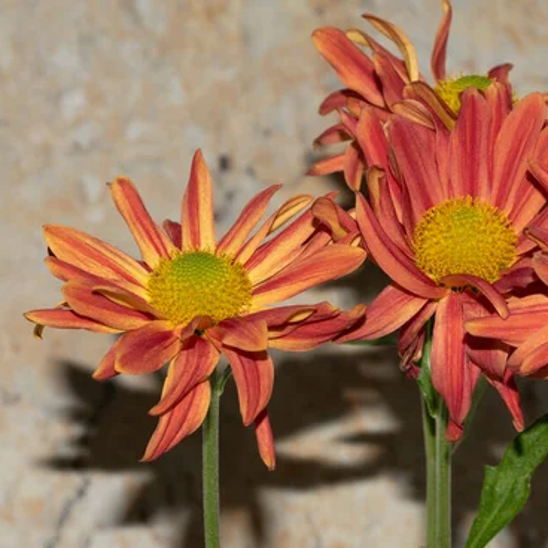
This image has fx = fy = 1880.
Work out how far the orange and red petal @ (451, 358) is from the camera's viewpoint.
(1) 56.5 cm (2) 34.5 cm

(2) 34.5 cm

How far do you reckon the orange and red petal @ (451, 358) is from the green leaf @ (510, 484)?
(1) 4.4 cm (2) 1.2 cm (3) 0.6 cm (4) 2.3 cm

(1) 4.4 cm

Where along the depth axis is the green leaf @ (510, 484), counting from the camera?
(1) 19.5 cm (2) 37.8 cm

(2) 37.8 cm

